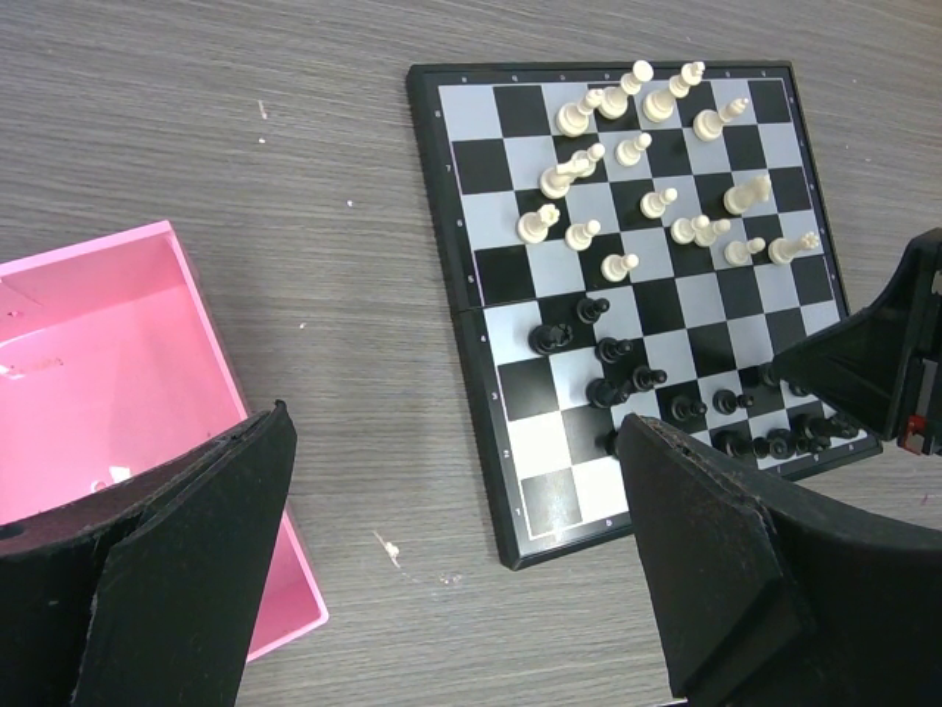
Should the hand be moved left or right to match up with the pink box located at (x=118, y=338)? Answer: Relative to the gripper, the pink box located at (x=118, y=338) is on the left.
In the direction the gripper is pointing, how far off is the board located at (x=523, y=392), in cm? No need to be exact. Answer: Along the gripper's pointing direction, the board located at (x=523, y=392) lies ahead of the fingertips by 11 cm.
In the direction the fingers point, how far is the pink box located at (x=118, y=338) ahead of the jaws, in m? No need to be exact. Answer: The fingertips would draw even with the pink box located at (x=118, y=338) after a forward move of 0.10 m.
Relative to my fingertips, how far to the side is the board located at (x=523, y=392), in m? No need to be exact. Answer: With respect to the gripper tips, the lateral displacement of the board located at (x=523, y=392) is 0.03 m to the right.
